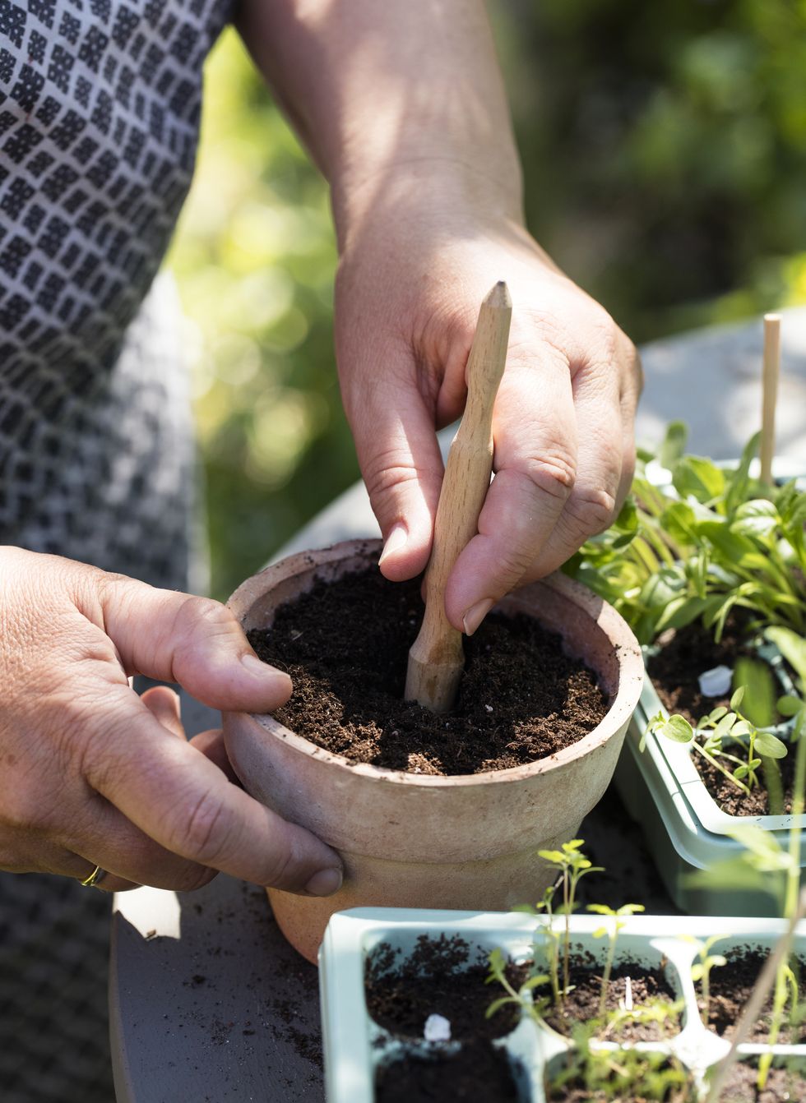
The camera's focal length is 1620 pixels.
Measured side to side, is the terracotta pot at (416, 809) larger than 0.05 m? Yes.
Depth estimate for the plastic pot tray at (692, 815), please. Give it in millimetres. Roughly 485 mm from the viewpoint.
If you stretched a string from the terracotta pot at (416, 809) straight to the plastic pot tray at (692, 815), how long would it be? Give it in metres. About 0.097 m, straight-line.
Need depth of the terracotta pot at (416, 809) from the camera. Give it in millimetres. Its depth is about 437 mm.
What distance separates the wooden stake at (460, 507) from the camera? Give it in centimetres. The camera is 47.6 cm from the wooden stake at (460, 507).
